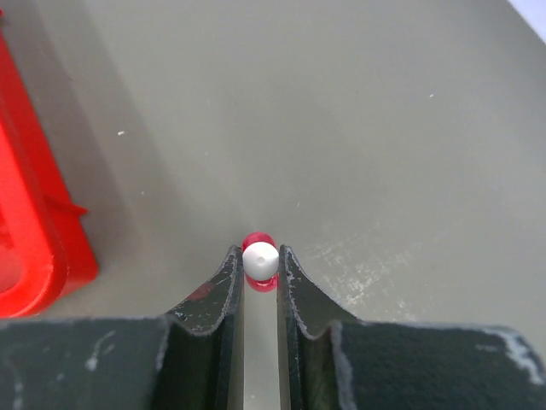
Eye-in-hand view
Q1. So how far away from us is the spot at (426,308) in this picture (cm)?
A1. 21.6 centimeters.

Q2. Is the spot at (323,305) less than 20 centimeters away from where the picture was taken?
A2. yes

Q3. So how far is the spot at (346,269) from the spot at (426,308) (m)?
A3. My estimate is 0.057 meters.

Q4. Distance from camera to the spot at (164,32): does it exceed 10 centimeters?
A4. yes

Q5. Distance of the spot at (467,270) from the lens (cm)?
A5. About 22.2 centimeters.

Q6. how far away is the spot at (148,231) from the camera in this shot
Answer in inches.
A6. Around 8.9 inches.

